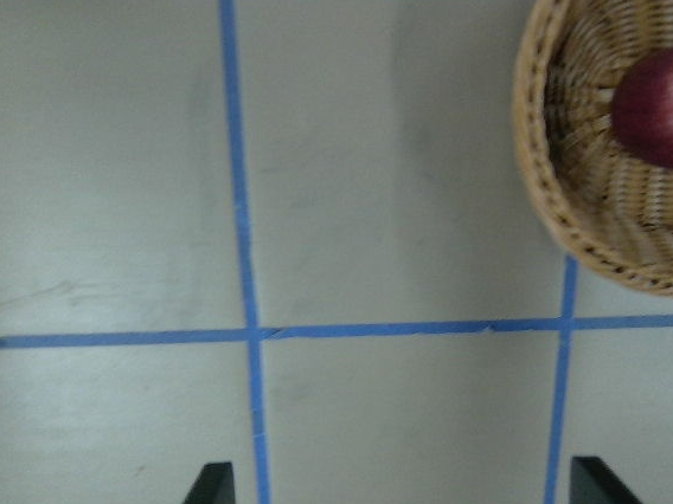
In its own frame, the gripper should go toward the apple at (672, 104) by 167 millimeters to the right and 136 millimeters up.
The apple at (672, 104) is at a depth of 314 millimeters.
